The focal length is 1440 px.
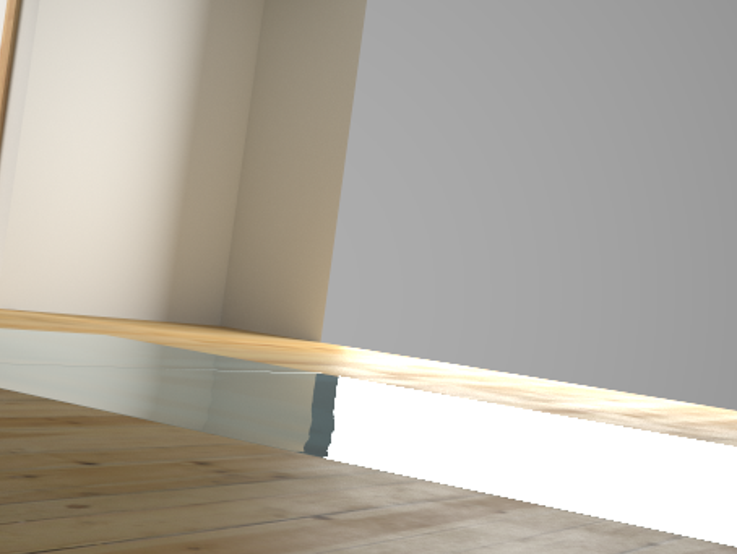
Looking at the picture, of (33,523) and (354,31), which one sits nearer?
(33,523)

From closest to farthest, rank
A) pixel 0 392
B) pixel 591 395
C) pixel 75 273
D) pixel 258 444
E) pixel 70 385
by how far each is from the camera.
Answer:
pixel 258 444, pixel 0 392, pixel 70 385, pixel 591 395, pixel 75 273

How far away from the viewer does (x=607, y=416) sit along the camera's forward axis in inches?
223

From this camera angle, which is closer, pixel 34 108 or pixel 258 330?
pixel 34 108

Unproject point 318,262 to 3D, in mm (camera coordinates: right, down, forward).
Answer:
(-305, -90, 8806)

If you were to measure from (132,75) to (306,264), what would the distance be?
64.8 inches

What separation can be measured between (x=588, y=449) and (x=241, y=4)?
544 centimetres

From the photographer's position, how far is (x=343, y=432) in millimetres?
3545

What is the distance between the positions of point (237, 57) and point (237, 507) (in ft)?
22.9

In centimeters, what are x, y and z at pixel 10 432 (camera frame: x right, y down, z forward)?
(-67, 29, 264)

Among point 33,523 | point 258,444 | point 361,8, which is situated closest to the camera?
point 33,523

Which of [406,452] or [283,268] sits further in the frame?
[283,268]

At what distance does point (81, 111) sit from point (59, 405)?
4.67 m

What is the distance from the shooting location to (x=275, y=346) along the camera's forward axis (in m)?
7.40

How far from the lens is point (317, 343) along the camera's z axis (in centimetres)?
853

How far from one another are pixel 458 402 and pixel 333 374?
2.39 feet

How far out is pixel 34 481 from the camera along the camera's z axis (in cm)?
214

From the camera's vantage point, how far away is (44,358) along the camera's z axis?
14.7 ft

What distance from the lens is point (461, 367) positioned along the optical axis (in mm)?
8047

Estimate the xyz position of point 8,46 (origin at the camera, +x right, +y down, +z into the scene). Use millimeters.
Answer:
(-1859, -1194, 7281)

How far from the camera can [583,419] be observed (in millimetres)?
5276

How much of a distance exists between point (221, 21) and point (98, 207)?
1.57m

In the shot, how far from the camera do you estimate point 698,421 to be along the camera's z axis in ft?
20.3
